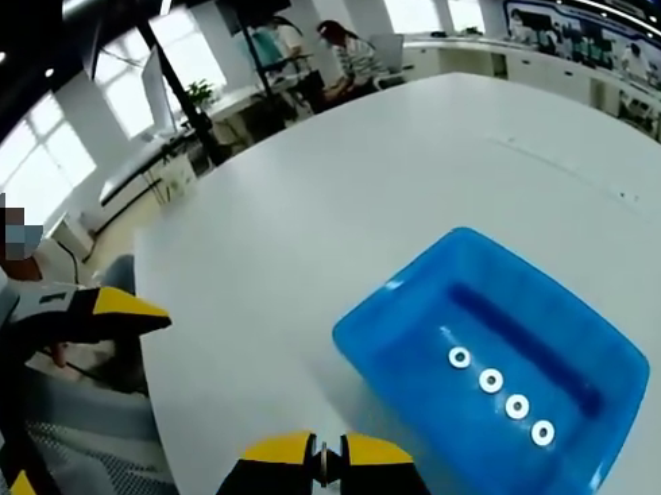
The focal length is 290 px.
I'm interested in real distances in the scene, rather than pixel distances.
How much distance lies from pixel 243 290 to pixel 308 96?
2260 mm

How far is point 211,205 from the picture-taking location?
45.7 centimetres

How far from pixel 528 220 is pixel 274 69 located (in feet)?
5.626

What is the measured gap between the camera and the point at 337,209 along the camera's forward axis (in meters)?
0.333

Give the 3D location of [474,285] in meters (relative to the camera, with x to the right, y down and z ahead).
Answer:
(0.108, 0.025, 0.194)

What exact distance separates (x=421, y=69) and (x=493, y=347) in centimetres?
319.7

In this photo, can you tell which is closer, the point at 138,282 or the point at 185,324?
the point at 185,324

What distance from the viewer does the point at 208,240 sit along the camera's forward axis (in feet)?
1.219

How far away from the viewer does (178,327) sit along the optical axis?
0.264 metres

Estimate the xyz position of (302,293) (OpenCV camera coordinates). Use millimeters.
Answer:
(-25, 41, 251)

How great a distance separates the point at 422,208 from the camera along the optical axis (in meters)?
0.296

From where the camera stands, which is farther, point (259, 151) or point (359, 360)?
point (259, 151)

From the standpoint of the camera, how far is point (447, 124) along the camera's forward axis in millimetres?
461

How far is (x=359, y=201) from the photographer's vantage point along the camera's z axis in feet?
1.098

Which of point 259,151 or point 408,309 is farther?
point 259,151

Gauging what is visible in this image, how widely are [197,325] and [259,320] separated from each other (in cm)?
7.5

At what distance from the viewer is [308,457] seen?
0.230ft

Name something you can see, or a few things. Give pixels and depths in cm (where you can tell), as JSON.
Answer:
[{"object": "blue container", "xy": [490, 382], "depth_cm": 14.6}, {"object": "white ring", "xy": [324, 468]}]
